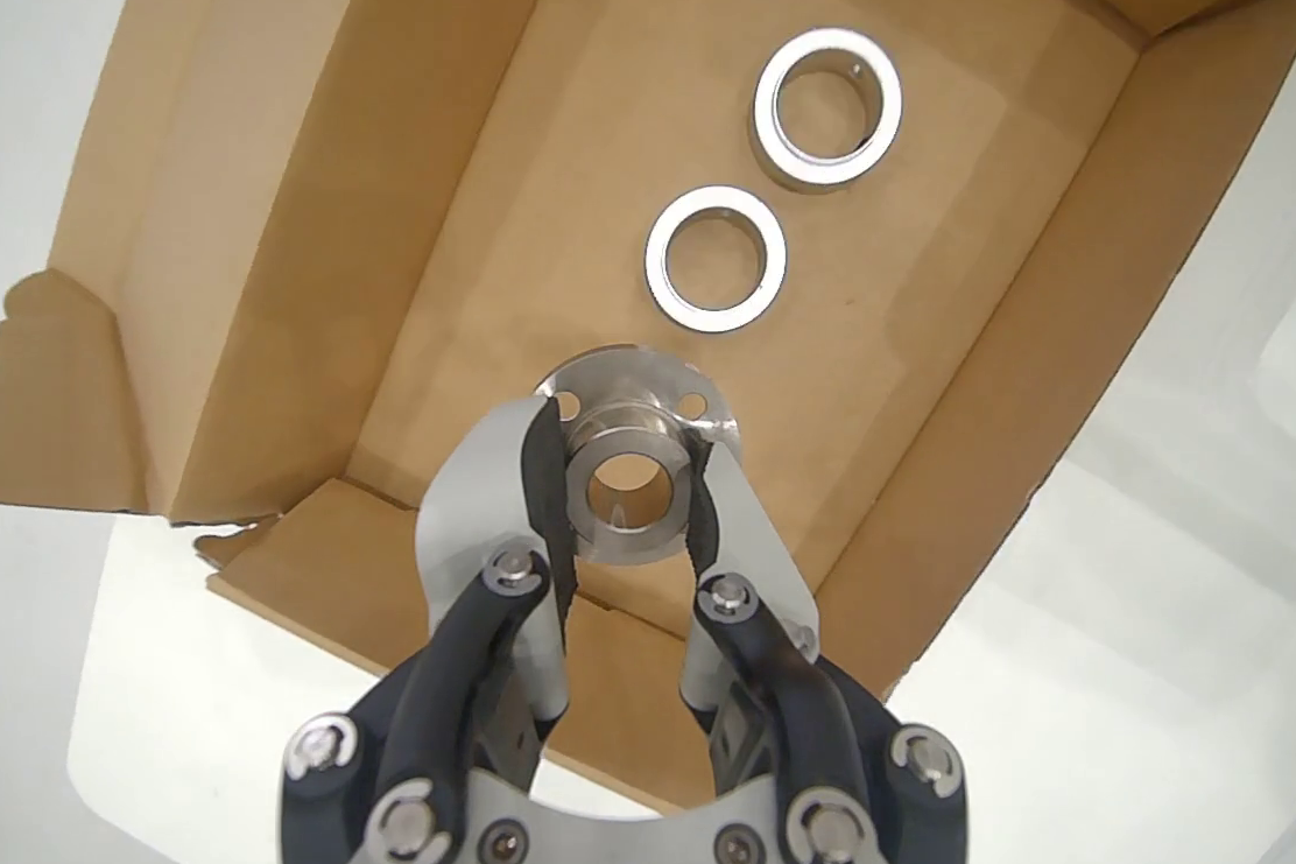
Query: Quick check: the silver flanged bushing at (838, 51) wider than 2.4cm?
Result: yes
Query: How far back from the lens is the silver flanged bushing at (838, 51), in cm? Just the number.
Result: 18.0
